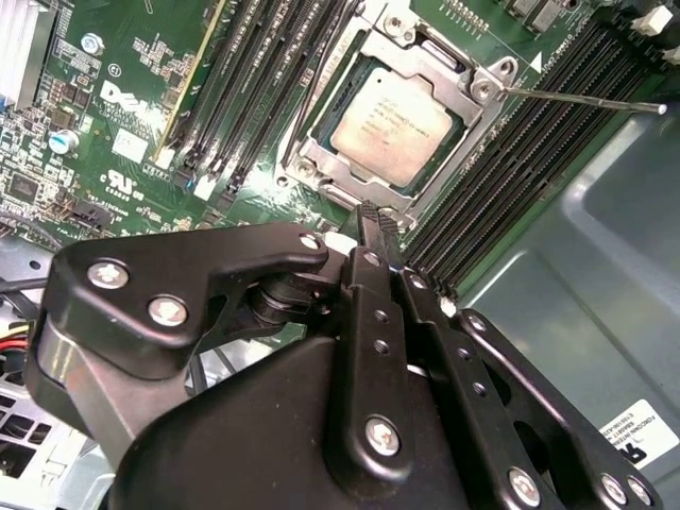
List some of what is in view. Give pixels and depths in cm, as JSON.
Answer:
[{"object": "cpu cover", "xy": [470, 119], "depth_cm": 17.9}]

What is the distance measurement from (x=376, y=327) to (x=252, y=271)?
0.103ft

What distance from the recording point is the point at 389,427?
6.7 cm

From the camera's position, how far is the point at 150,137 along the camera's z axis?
187 mm

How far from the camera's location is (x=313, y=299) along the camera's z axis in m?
0.117

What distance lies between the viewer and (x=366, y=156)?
0.186 metres

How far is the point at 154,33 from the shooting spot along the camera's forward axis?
0.543ft

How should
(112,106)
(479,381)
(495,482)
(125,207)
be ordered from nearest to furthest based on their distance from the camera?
(495,482) → (479,381) → (112,106) → (125,207)

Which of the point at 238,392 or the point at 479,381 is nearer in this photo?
the point at 238,392

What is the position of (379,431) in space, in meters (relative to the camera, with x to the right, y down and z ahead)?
(0.006, 0.028, 0.065)

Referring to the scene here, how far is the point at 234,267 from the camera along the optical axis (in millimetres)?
92

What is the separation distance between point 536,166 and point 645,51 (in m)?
0.058

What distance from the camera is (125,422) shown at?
0.061 m

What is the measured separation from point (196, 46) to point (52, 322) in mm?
137

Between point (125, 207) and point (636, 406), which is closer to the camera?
point (636, 406)

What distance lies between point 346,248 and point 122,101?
0.120 metres

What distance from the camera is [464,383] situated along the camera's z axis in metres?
0.086

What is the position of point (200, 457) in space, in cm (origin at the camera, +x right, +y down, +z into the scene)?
(-1.8, 2.7, 5.5)
